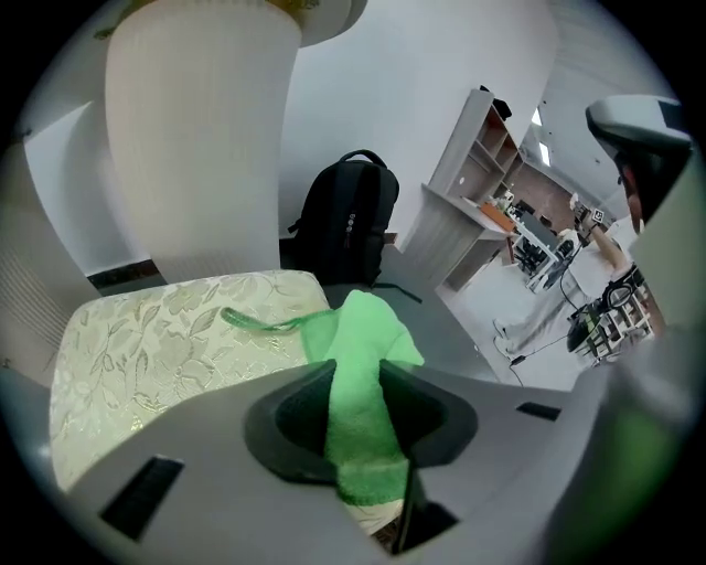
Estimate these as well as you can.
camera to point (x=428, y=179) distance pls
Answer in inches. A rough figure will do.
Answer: about 31 in
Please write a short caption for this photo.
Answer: Robot gripper holding a cloth over a floral-patterned seat
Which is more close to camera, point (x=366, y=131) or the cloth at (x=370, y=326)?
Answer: the cloth at (x=370, y=326)
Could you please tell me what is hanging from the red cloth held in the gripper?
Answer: The cloth is green, not red.
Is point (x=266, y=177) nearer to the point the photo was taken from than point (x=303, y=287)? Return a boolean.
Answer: false
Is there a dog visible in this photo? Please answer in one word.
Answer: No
